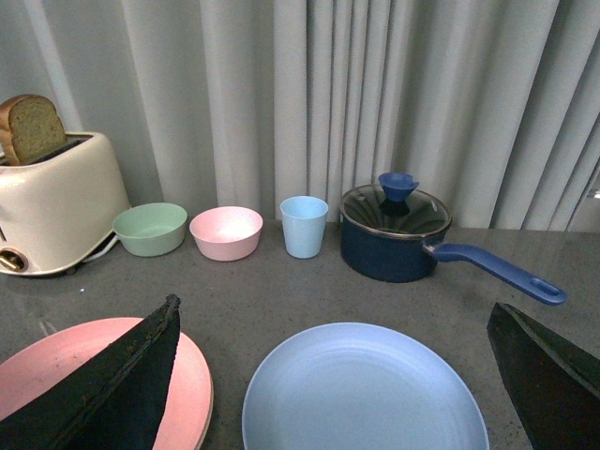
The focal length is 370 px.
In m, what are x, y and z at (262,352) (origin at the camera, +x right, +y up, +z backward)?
(-0.045, -0.143, -0.436)

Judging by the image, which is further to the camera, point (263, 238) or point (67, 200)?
point (263, 238)

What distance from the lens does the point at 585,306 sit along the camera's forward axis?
20.36 inches

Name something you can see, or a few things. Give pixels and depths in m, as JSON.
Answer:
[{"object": "pink plate", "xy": [202, 388], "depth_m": 0.359}, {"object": "light blue plate", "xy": [366, 395], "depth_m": 0.383}]

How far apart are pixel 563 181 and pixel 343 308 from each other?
1.499 ft

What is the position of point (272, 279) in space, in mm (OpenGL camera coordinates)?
(-41, -74, -552)

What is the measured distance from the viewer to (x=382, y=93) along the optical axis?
0.589m

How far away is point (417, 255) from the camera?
0.525 metres

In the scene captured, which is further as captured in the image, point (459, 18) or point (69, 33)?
point (69, 33)

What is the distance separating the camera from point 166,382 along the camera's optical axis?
3.60 inches

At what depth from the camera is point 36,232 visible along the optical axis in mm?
497

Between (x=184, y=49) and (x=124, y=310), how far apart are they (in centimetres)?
40.9

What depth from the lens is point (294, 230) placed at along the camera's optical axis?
571 mm

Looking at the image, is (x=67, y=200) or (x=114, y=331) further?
(x=67, y=200)

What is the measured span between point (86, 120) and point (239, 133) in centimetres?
26.4

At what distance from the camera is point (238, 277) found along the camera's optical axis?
55.5cm

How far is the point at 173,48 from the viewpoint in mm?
580

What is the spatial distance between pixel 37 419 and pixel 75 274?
57.5 cm
